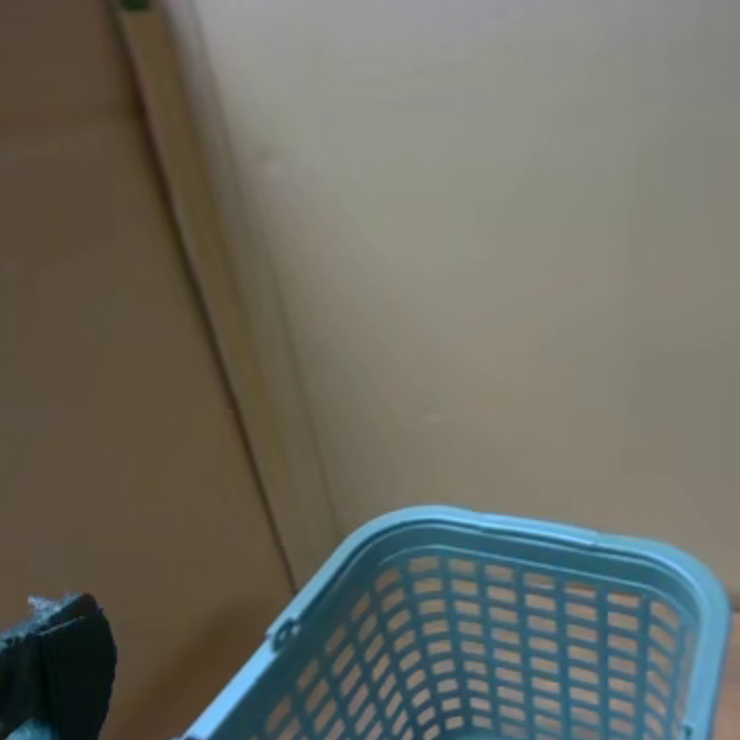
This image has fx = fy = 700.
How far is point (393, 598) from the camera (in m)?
0.620
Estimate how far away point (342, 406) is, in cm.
90.2
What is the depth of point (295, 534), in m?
0.932
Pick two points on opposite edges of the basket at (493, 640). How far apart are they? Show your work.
Real size ~ 31.1 cm
Opposite edges: (267, 637), (726, 637)
Apparent size = 726 - 267 = 459 px
